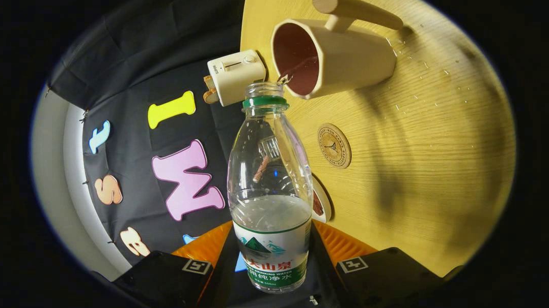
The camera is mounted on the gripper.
coaster position in the image - (x=333, y=145)
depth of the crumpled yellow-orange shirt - not visible
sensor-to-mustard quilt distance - can't see any mustard quilt
estimated depth of the cup - 7.4 cm
bottle in view - yes
